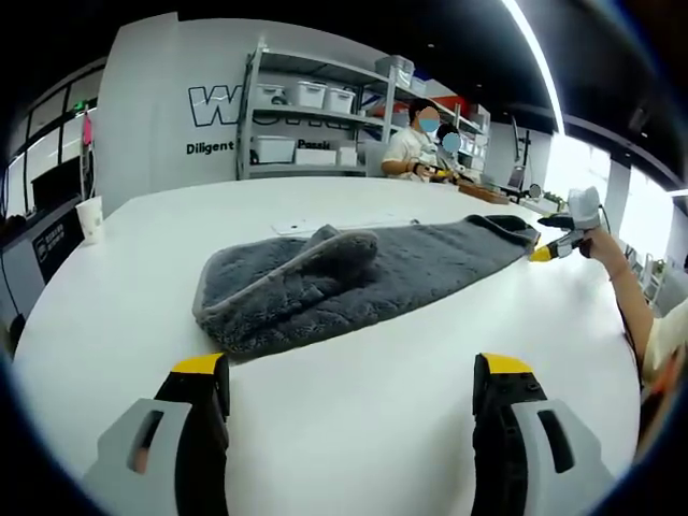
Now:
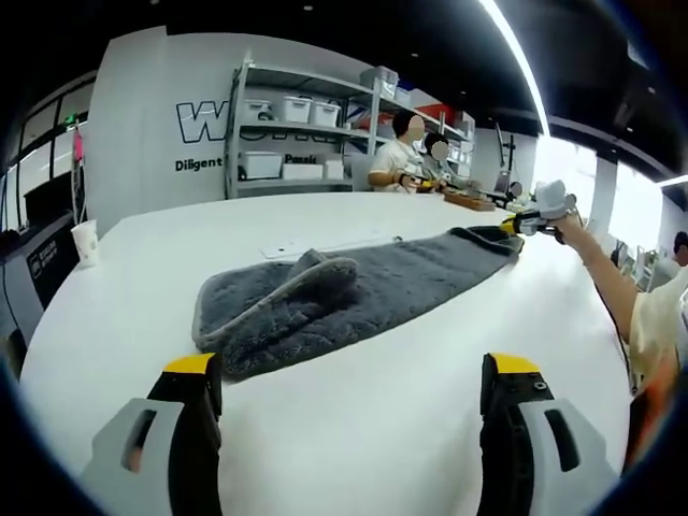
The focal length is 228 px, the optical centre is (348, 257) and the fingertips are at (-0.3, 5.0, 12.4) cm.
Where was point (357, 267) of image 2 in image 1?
[378, 242]
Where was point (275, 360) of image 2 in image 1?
[285, 339]
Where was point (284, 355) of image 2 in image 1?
[295, 334]
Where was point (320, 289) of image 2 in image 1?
[338, 263]
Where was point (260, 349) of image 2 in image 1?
[269, 327]
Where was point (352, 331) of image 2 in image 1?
[371, 311]
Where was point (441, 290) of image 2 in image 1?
[462, 274]
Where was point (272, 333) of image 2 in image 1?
[283, 309]
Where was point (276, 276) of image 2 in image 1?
[289, 251]
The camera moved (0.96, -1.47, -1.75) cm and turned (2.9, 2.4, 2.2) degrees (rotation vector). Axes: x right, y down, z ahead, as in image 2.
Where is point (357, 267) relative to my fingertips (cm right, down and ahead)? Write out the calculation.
Same point in image 1: (378, 242)
Lens distortion: small
Corrected for the turn = (378, 242) rotated by (-2.9, -2.4, -2.2) degrees = (368, 253)
Parallax in y = 253 − 267 = -14 px
Pixels from centre = 253 − 257 = -4 px
Depth = (focal length × move down − pixels from centre × move ahead) ÷ parallax = (228 × (-1.47) − (-4) × (-1.75)) ÷ (-14) = (-335.16 − 7) ÷ (-14) = -342.16 ÷ (-14) = 24.4 cm
Right of the camera = (x − centre x) × depth ÷ focal length = (357 − 348) × 24.4 ÷ 228 = 1.0 cm
Down from the camera = (y − centre y) × depth ÷ focal length = (267 − 257) × 24.4 ÷ 228 = 1.1 cm
Offset = (right, down, depth) − fingertips = (1.0, 1.1, 24.4) − (-0.3, 5.0, 12.4) = (1.3, -3.9, 12.0) cm
Between the fingers? no
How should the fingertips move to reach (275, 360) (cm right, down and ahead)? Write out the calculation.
Same point in image 1: (285, 339)
Lens distortion: too large to triangulate
Estimated depth ≈ 16.1 cm
Right of the camera ≈ -5.8 cm
Down from the camera ≈ 8.2 cm
Offset = (right, down, depth) − fingertips = (-5.8, 8.2, 16.1) − (-0.3, 5.0, 12.4) = (-5.5, 3.2, 3.7) cm
Between the fingers? no
